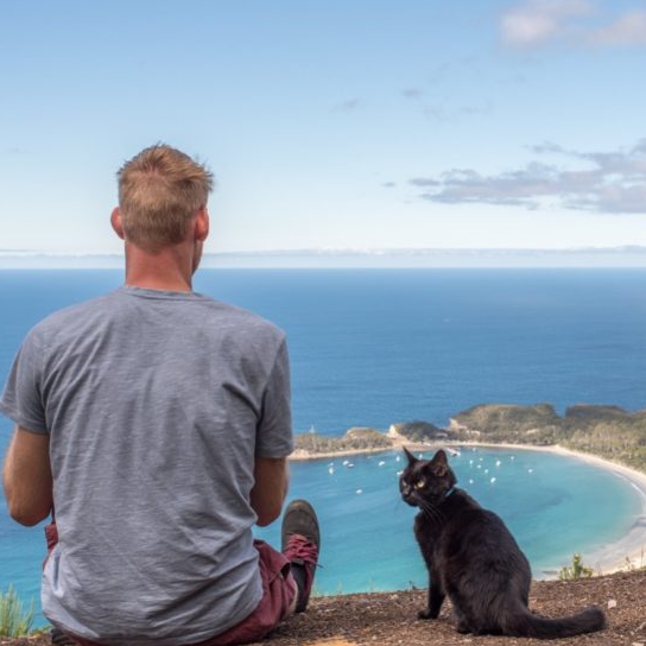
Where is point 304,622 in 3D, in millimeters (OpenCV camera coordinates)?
(-92, 1502, 4647)

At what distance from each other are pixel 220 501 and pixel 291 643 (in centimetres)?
108

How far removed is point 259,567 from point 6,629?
337 centimetres

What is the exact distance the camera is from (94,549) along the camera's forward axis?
10.9ft

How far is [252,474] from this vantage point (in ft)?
11.3

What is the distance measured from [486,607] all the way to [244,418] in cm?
180

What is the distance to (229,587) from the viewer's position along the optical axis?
3.52 meters

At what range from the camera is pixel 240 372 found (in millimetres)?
3280

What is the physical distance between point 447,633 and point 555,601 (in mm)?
1204

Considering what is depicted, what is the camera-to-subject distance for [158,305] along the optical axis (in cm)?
330

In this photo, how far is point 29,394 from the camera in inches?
128

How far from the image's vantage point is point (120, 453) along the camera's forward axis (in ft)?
10.6

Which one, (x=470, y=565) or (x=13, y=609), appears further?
(x=13, y=609)

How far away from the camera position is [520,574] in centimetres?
449

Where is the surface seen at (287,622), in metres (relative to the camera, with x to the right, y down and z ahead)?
(-0.17, 1.48, 4.58)

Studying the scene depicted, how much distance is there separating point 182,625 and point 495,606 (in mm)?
1579

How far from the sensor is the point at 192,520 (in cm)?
331

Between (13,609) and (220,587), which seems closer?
(220,587)

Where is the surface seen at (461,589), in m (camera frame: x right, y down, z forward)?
(0.67, 1.30, 4.51)

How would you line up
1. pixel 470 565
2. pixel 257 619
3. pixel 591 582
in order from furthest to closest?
pixel 591 582 → pixel 470 565 → pixel 257 619

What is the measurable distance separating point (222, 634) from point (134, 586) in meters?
0.56

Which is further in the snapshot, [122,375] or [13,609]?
[13,609]

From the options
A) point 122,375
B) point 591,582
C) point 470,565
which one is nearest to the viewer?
point 122,375
